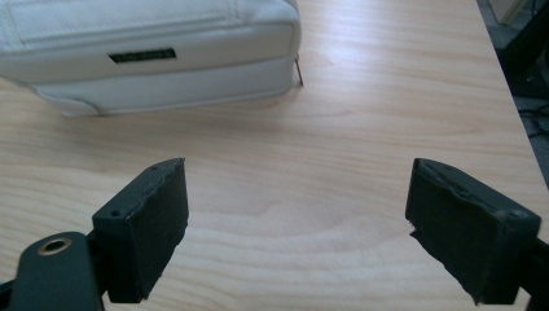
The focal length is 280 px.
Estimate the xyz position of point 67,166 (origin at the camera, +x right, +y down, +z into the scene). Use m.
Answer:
(-0.161, 0.009, 0.219)

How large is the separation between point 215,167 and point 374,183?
122mm

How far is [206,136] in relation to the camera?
0.234 metres

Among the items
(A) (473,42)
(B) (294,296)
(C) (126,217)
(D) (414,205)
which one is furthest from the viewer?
(A) (473,42)

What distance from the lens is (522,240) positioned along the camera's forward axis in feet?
0.202

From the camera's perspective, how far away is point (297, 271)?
7.01 inches

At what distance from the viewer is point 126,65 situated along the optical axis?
0.638 ft

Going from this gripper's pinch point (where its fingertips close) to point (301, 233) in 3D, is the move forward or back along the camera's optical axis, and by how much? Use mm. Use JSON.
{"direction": "forward", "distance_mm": 79}

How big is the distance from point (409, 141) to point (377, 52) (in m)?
0.114

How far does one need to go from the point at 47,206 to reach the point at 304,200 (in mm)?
186

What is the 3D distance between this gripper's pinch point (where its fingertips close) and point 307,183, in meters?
0.101

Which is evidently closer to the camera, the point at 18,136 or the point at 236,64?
the point at 236,64

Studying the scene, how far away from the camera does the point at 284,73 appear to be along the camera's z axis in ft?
0.754

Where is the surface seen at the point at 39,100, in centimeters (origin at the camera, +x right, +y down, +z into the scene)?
(-21.6, -5.0, 25.7)

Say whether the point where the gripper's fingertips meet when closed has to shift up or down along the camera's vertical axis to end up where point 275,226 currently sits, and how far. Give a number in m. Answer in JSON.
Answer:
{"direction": "down", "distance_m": 0.042}

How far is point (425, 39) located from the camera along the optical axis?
0.305m

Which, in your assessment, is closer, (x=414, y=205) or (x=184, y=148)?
(x=414, y=205)

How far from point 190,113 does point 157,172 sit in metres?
0.171

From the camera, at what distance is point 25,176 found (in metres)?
0.214

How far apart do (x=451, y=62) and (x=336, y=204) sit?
0.204m

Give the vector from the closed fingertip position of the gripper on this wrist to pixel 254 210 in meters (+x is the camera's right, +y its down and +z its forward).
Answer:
(-0.023, 0.033, 0.087)

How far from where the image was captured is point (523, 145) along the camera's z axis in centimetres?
22.9

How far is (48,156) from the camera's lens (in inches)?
8.84

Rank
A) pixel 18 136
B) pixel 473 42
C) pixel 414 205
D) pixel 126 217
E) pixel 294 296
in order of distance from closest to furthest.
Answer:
pixel 126 217, pixel 414 205, pixel 294 296, pixel 18 136, pixel 473 42

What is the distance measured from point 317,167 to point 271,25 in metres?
0.107

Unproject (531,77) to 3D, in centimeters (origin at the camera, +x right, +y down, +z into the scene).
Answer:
(113.0, -34.3, 122.8)

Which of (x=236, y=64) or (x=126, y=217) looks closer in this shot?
(x=126, y=217)
